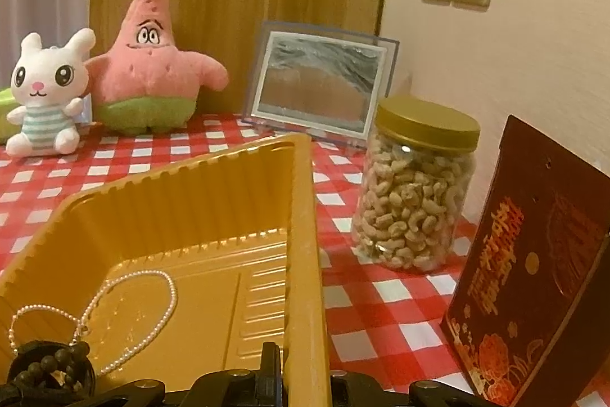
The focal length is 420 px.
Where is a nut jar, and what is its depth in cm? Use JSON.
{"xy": [420, 151], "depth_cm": 32.1}
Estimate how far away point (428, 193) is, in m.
0.333
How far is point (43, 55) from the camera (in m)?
0.465
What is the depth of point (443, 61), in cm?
50.0
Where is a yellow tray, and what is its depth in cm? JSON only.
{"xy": [226, 222], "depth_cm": 30.1}
